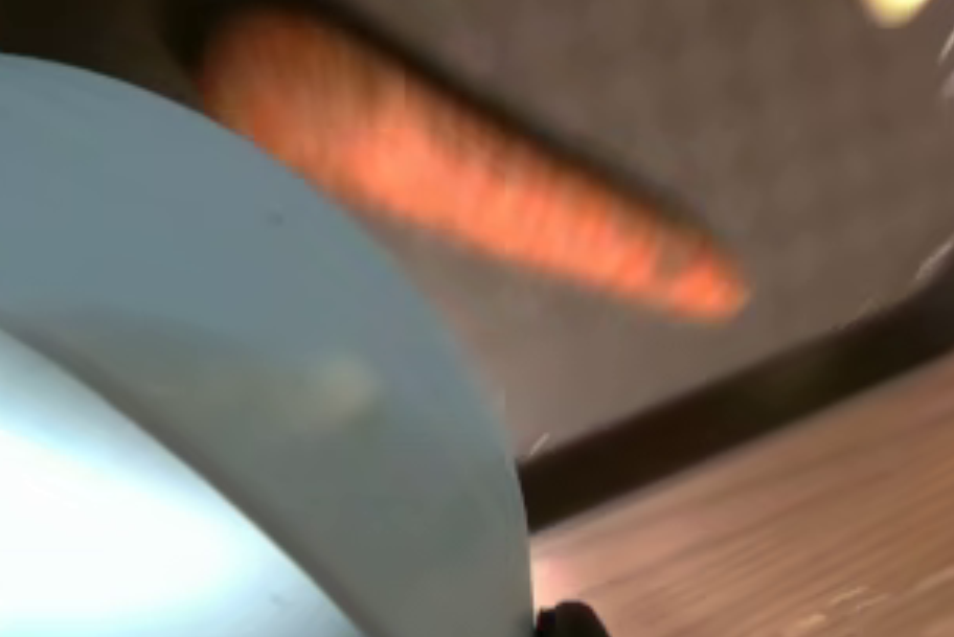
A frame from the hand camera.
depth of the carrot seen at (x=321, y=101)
The scene depth at the carrot seen at (x=321, y=101) is 20.2 cm.
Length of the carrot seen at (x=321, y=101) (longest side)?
Measured end to end, the carrot seen at (x=321, y=101) is approximately 12.7 cm.
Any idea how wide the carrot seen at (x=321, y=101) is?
From the image, the width of the carrot seen at (x=321, y=101) is estimated at 2.6 cm.
